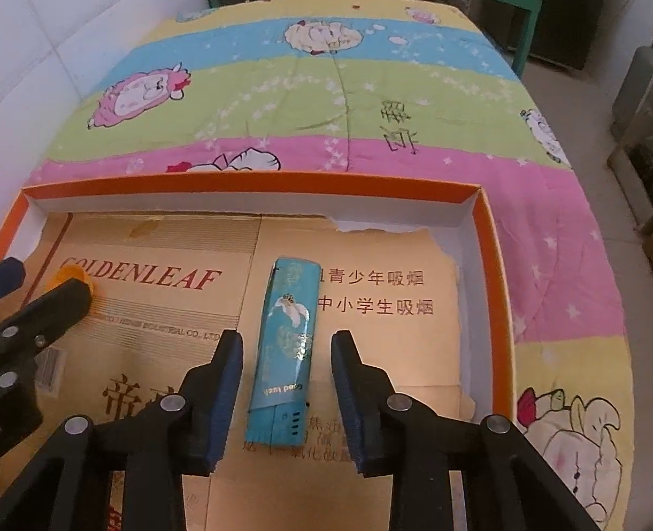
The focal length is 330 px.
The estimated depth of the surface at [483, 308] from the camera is 13cm.
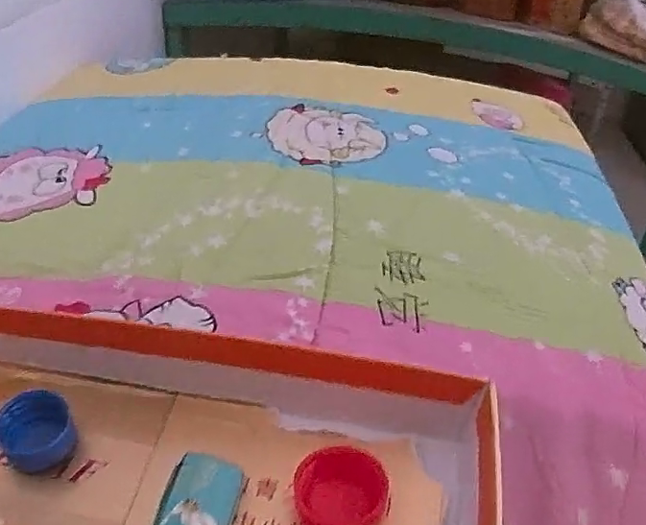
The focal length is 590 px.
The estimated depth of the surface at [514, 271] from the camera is 30cm.
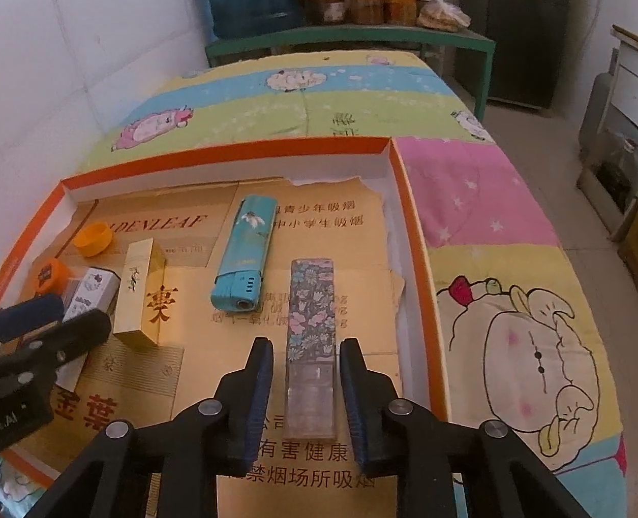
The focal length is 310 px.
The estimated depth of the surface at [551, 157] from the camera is 117cm.
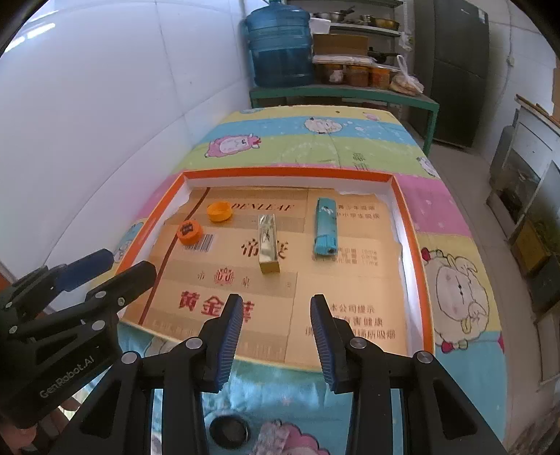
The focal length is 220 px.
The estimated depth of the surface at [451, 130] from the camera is 140cm.
